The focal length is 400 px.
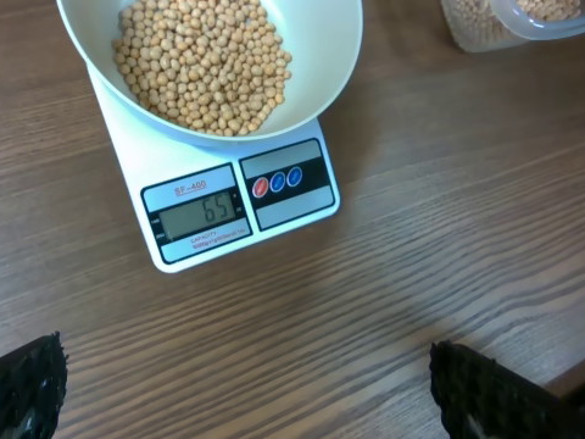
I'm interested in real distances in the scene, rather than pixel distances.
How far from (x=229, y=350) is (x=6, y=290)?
0.515ft

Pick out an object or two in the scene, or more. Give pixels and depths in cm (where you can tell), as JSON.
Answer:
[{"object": "clear plastic tub", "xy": [527, 18]}, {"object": "display", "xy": [196, 214], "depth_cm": 27.6}]

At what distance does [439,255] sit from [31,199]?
333 millimetres

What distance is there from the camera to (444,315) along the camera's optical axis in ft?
1.193

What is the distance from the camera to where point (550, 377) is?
40.1 cm

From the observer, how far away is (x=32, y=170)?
0.833 feet

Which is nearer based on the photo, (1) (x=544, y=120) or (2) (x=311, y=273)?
(2) (x=311, y=273)

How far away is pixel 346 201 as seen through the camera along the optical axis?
0.340 metres

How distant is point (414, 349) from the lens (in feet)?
1.148

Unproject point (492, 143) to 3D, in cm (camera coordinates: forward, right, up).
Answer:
(40.5, 19.6, 7.5)

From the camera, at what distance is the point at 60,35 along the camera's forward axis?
0.269 m

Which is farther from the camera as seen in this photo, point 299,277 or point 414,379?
point 414,379

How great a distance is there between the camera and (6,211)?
0.246m

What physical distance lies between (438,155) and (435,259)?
96 mm

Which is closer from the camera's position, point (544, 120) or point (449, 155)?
point (449, 155)

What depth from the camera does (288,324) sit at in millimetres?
310

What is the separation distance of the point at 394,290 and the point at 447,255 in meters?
0.065

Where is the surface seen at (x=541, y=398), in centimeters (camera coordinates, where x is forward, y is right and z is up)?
(7.1, 4.2, -3.1)
